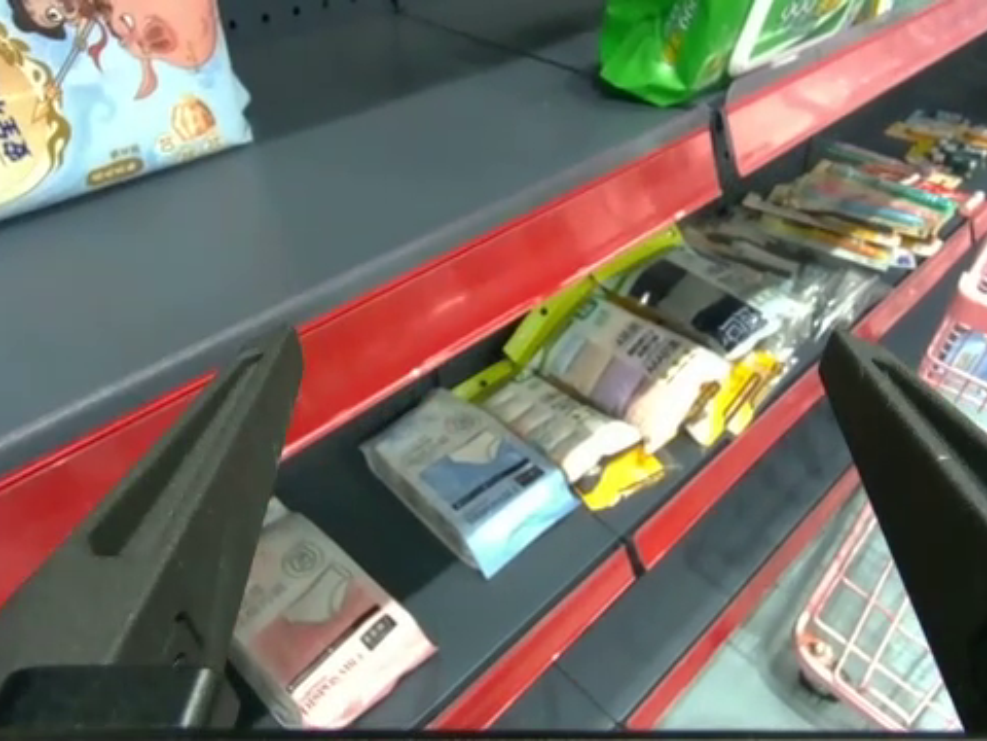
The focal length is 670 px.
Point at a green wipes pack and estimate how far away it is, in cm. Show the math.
Pixel: (669, 38)
Endpoints: (601, 52), (730, 52)
Apparent size = 730 - 601 = 129 px
True size ≈ 7.2 cm
Distance = focal length · true size / apparent size = 670 · 7.2 / 129 = 37.4 cm
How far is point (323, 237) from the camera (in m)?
0.28
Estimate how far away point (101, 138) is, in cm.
30.0
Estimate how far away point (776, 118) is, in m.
0.41
